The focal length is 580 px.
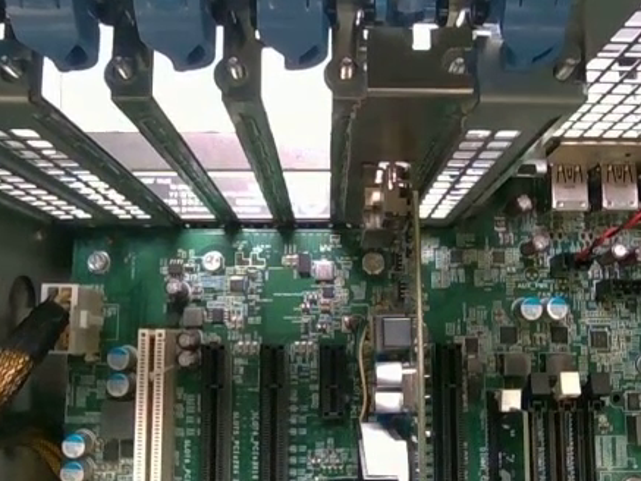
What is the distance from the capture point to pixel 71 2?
0.10 metres

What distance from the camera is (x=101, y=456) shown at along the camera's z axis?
199 millimetres

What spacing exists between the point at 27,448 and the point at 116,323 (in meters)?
0.05

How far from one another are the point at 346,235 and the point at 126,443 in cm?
10.8

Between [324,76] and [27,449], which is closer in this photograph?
[324,76]

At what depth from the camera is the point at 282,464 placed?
0.655 ft

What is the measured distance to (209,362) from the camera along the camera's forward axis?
0.20m

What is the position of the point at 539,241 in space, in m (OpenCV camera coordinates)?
(0.080, 0.000, 0.209)

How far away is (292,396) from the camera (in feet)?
0.67

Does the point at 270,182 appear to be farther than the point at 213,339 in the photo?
No

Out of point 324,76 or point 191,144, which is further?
point 191,144

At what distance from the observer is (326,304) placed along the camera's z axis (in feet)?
0.69

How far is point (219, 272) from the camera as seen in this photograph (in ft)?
0.70

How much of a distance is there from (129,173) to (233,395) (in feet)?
0.29

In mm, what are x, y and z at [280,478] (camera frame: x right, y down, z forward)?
(-14, 84, 199)

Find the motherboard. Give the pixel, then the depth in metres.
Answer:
(299,365), 0.206 metres

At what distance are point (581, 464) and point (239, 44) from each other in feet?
0.59

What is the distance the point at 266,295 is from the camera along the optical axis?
21.2 centimetres

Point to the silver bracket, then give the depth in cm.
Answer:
(408,87), 10.8 cm

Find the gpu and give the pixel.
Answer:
[389, 365]
